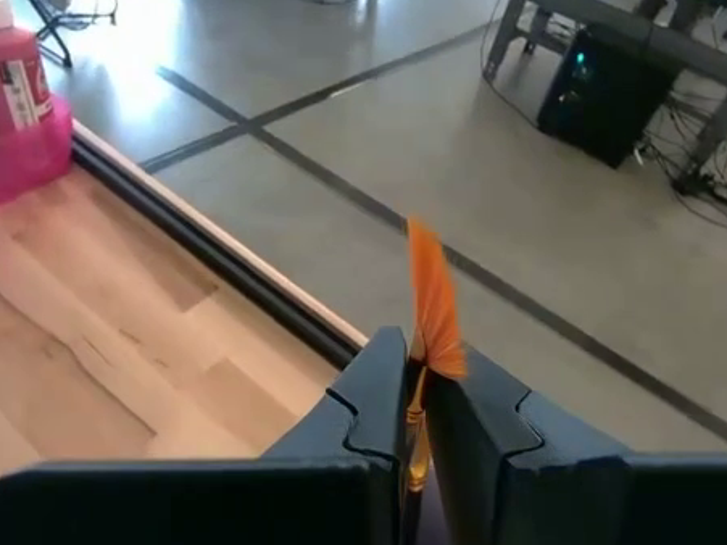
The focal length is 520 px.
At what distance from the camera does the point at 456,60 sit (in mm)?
2879

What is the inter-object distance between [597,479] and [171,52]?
269.0cm

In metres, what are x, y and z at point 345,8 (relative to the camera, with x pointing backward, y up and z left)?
(-3.085, 1.571, 0.104)

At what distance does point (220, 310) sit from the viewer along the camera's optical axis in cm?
43.9

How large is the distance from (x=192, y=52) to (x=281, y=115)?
0.62 m

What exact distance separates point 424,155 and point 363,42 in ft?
3.36

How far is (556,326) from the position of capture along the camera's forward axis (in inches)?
65.38

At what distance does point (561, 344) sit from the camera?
63.60 inches

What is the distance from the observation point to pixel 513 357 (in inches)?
60.82

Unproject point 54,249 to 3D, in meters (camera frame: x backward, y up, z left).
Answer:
(-0.449, 0.020, 0.264)

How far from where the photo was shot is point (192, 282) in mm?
453

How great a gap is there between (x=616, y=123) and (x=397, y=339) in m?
2.58

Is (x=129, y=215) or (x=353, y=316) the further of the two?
(x=353, y=316)

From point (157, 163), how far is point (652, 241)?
191.4cm

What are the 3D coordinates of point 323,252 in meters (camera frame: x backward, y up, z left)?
(-1.686, 0.065, 0.128)

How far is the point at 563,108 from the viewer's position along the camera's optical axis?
2.41 m

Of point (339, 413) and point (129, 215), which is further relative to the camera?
point (129, 215)

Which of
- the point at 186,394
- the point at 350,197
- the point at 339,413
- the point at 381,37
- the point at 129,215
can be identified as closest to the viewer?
the point at 339,413

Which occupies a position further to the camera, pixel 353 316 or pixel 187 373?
pixel 353 316

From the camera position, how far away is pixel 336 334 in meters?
0.42

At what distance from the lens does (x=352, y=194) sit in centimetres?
191.3

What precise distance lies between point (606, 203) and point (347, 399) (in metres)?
2.38

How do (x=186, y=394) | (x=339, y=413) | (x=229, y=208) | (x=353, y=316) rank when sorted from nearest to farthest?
(x=339, y=413)
(x=186, y=394)
(x=353, y=316)
(x=229, y=208)
